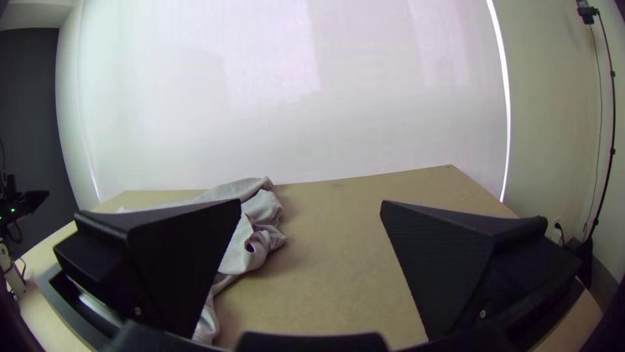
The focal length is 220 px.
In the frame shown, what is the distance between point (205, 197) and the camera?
1.629 feet

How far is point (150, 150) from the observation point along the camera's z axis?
654 mm

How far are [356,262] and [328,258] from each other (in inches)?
1.57

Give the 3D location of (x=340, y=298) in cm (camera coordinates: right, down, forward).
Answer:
(3.1, 16.3, 20.4)

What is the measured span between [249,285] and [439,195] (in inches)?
14.28

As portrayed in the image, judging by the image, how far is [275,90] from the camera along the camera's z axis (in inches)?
22.03

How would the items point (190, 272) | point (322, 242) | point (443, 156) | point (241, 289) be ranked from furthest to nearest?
point (443, 156), point (322, 242), point (241, 289), point (190, 272)

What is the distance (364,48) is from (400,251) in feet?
1.730

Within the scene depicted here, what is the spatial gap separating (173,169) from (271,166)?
0.363 meters

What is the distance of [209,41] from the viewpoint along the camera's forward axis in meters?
0.548

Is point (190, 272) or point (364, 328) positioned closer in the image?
point (190, 272)

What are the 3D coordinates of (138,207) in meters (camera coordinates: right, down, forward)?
(-0.540, 0.184, 0.527)

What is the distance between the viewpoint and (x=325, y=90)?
546 mm

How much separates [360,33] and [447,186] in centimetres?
41.5

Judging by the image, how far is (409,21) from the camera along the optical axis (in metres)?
0.478

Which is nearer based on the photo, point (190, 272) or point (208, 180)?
point (190, 272)

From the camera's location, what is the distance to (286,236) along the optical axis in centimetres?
34.6

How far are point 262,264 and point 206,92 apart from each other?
50.3 centimetres

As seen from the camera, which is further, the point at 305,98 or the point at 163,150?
the point at 163,150

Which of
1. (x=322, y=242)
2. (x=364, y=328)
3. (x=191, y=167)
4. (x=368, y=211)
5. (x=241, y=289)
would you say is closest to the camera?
(x=364, y=328)

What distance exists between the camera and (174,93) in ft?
1.956

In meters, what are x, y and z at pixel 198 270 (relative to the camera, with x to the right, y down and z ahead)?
(-0.041, 0.044, 0.065)

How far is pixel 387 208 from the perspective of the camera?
0.099m
